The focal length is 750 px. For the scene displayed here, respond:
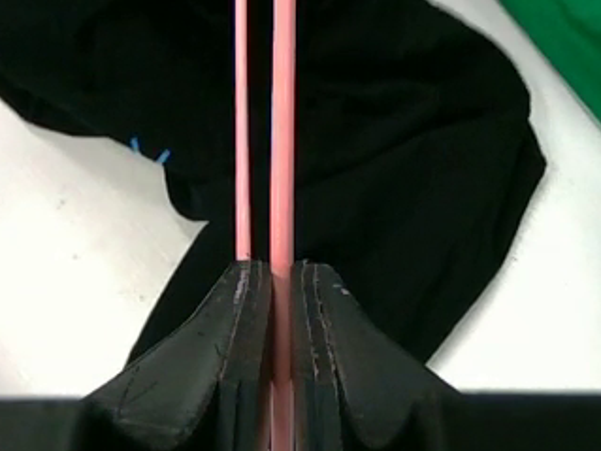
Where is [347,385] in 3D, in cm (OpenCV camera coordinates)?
(0.5, 1.7, 8.3)

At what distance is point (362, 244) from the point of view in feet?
1.256

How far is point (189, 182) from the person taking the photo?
1.298ft

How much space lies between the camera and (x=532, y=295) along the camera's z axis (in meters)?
0.405

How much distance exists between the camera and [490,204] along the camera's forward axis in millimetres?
391

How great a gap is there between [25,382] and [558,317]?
0.979ft

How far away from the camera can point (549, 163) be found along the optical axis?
1.372ft

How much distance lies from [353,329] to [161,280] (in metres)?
0.339

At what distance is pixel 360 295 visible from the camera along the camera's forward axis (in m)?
0.383

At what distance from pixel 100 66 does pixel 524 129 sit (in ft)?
0.764

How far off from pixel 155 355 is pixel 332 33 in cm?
33.1

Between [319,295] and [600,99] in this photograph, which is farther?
[600,99]

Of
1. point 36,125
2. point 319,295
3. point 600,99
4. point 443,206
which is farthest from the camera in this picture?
point 36,125

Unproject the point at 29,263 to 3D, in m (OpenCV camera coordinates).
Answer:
(-0.162, 0.022, 0.442)

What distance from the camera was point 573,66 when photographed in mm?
420

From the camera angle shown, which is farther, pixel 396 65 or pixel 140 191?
pixel 140 191

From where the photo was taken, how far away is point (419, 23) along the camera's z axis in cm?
41.0

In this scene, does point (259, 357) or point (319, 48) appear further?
point (319, 48)

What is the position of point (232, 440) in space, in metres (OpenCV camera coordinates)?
(-0.007, 0.022, 0.079)

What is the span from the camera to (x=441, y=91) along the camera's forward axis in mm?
405

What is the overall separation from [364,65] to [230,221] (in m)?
0.113

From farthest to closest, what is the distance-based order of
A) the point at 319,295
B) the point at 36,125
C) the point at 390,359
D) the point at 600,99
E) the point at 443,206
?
the point at 36,125, the point at 600,99, the point at 443,206, the point at 319,295, the point at 390,359

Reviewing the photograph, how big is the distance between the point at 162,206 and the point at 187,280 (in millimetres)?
76
